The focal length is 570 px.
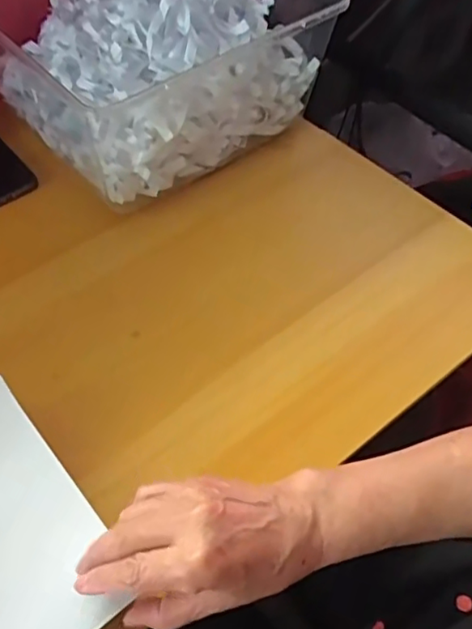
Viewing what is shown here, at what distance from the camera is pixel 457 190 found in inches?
29.97

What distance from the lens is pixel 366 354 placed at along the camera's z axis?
1.658 feet

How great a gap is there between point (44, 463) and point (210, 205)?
0.323 meters

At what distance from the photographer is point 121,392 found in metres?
0.467

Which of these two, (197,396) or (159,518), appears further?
(197,396)

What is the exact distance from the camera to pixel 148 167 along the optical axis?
55.8 cm

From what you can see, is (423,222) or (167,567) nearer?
(167,567)

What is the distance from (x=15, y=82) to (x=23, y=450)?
1.333 ft

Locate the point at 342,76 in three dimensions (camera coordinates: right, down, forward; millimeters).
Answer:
(170, -382, 973)

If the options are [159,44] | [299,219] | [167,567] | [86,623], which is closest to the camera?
[167,567]

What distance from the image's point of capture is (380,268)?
0.565 metres

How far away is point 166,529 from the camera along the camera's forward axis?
0.305 m

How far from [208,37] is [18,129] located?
0.235 m

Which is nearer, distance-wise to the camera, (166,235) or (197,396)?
(197,396)

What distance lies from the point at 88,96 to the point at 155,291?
198 mm

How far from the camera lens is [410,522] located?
35.0 cm

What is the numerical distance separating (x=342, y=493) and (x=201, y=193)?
0.358 meters

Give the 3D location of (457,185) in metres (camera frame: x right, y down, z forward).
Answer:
(0.277, -0.160, 0.760)

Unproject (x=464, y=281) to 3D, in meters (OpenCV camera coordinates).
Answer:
(0.210, -0.029, 0.554)

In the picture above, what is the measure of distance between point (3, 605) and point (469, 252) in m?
0.498

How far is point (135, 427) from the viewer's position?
454 mm

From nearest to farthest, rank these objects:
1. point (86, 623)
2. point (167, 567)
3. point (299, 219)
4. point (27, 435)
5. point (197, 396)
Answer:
point (167, 567) < point (86, 623) < point (27, 435) < point (197, 396) < point (299, 219)

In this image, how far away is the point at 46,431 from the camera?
0.435 metres
